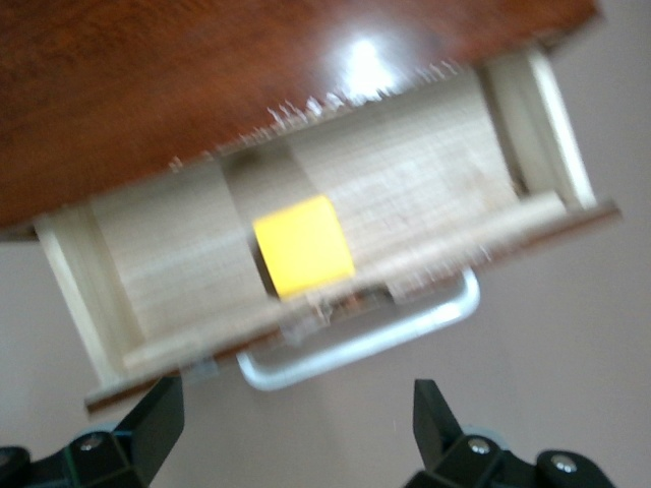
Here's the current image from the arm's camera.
Is distance camera to the point at x=306, y=24 smaller than 300 mm?
yes
Which is nearest the camera out of the point at x=574, y=346 and the point at x=158, y=432?
the point at x=158, y=432
distance from camera to the point at x=204, y=453? Measure in mm.
407 mm
distance camera the point at x=24, y=51
Measure in mm.
191 mm
How much distance separates the camera from the point at x=218, y=68? Measure in mm.
190 mm
What's the depth of the point at x=91, y=160 in this frame? Measure in mm.
191 mm
